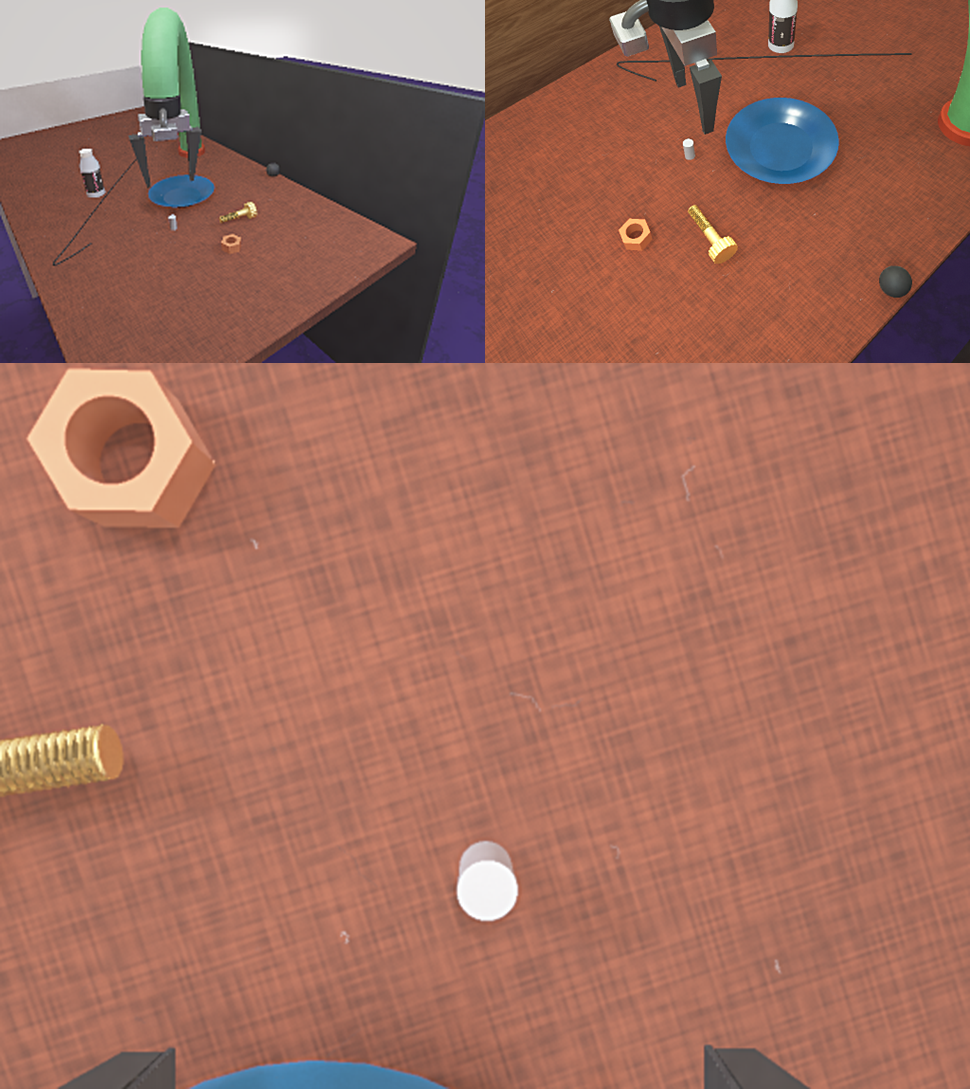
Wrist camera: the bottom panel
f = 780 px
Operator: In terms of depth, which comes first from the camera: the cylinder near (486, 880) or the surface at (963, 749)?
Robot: the cylinder near (486, 880)
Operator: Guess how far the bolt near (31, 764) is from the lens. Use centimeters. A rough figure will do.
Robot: 21 cm
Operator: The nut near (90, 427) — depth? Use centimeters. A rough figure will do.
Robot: 23 cm
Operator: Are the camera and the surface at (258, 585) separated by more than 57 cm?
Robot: no
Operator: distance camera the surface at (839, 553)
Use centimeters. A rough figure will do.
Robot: 24 cm
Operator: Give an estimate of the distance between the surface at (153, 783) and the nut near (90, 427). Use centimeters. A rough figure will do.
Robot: 11 cm
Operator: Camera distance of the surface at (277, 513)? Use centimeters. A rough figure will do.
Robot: 24 cm
